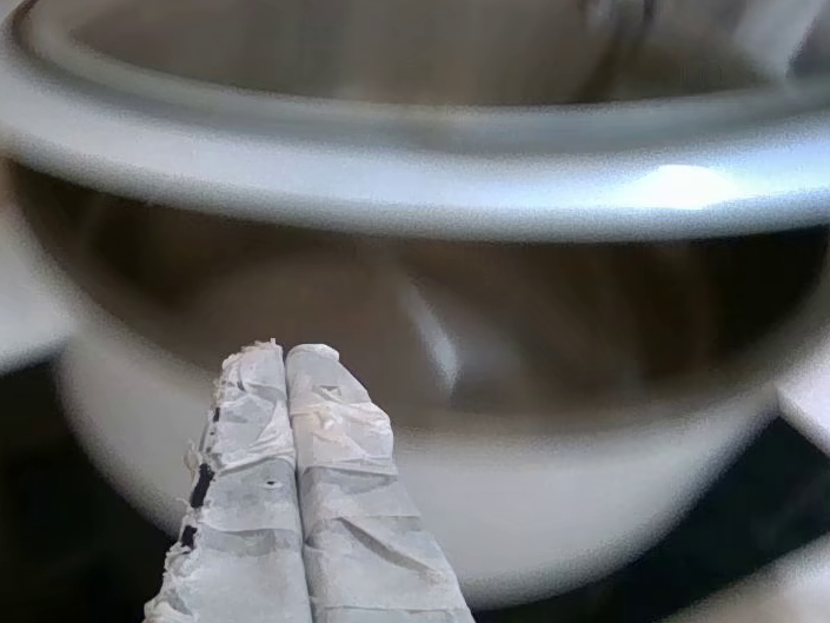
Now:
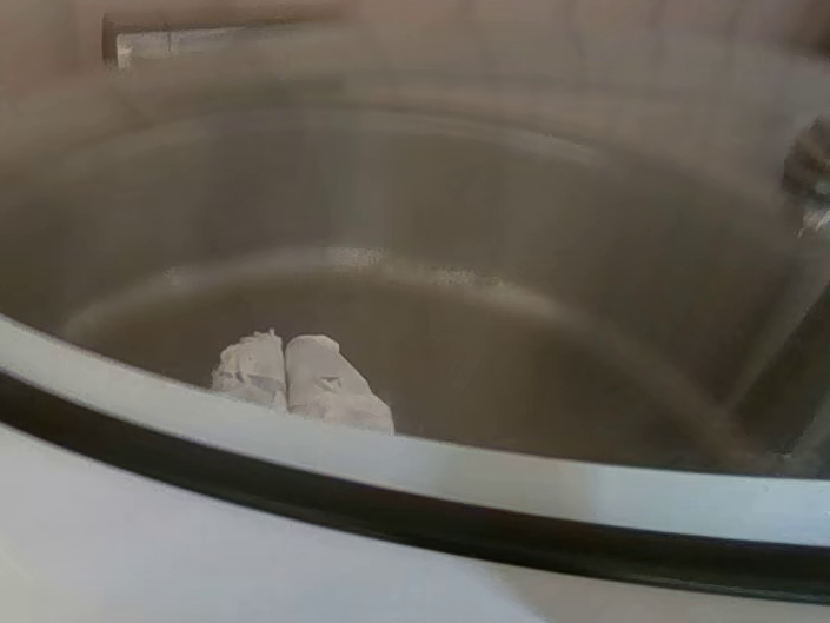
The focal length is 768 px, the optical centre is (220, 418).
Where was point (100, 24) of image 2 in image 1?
out of view
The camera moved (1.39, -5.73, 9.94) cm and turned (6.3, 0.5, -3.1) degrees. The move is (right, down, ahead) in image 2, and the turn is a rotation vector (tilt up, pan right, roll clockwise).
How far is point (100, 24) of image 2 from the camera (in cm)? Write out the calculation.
Same point in image 1: out of view, so can't triangulate
Depth by eye ≈ 34.9 cm
